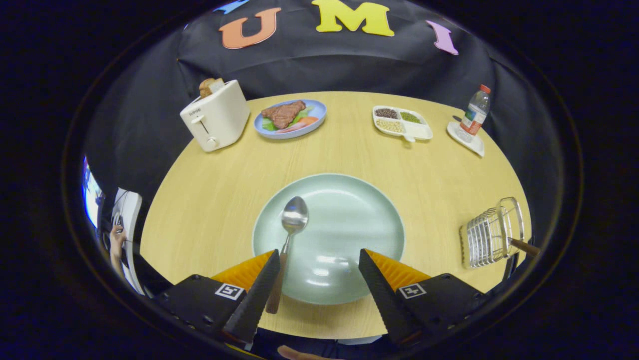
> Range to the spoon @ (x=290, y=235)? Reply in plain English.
Its depth is about 211 mm.
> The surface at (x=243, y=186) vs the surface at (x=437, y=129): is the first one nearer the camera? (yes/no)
yes
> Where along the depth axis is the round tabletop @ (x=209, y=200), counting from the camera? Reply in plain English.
Around 263 mm.
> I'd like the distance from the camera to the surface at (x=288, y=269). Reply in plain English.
It's about 178 mm away.
